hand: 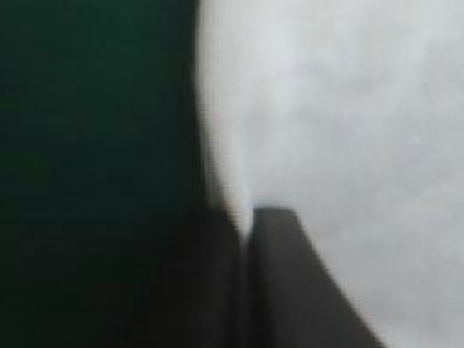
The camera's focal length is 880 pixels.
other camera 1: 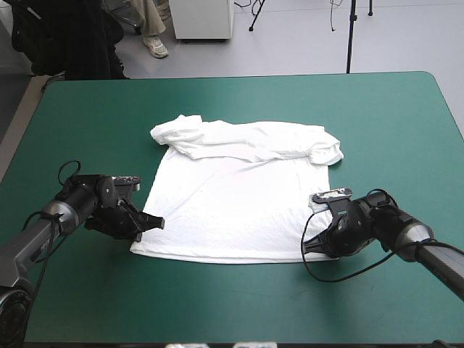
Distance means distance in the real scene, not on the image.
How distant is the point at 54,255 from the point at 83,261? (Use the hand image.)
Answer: 0.4 cm
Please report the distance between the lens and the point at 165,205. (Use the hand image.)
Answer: 11.4 cm
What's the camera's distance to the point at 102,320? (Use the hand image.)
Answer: 12.0 cm
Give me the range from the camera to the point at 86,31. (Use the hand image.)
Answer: 9.9 cm
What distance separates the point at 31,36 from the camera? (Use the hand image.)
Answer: 9.9 cm
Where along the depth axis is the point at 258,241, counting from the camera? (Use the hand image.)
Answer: 10.7 cm
